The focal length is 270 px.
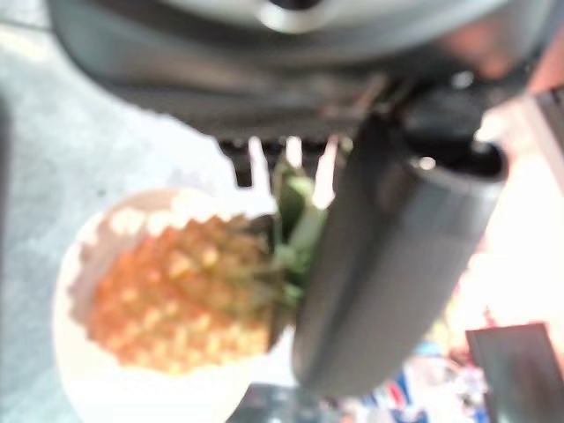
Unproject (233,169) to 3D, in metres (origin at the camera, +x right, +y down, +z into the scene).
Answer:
(-0.034, -0.029, 0.146)

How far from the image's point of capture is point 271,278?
4.82 inches

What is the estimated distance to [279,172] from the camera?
0.130 metres

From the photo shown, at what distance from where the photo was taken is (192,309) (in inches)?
4.75

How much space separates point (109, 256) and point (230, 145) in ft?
0.350

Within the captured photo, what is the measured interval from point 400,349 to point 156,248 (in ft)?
0.414

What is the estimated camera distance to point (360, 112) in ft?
0.187

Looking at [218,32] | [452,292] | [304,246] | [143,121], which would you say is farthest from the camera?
[143,121]

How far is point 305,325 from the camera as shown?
0.271 feet

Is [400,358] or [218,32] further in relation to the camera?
[400,358]

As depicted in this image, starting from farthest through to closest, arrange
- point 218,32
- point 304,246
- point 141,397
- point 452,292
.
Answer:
point 141,397, point 304,246, point 452,292, point 218,32

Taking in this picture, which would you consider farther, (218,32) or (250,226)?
(250,226)

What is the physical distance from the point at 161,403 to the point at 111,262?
0.319 feet

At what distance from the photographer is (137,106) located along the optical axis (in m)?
0.051

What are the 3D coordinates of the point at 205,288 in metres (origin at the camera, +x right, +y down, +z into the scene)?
(-0.041, 0.031, 0.123)

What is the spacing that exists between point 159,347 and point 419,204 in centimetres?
13.1

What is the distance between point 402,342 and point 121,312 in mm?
130

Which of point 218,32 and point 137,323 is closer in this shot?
point 218,32

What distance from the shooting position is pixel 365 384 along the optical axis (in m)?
0.082

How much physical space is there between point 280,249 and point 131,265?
8.4 centimetres

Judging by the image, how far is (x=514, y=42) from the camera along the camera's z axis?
0.127 ft

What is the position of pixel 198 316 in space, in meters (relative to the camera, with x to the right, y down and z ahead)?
(-0.043, 0.042, 0.119)

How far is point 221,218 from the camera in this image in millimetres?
150
